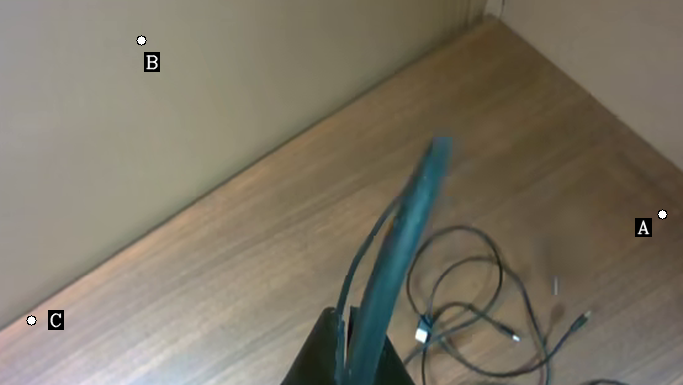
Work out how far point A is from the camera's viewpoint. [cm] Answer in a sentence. It's 47.6 centimeters away.
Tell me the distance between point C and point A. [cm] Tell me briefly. Best guess: 86.6 centimeters.
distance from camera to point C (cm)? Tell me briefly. About 59.3 centimeters from the camera.
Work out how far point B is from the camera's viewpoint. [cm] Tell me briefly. About 38.4 centimeters.
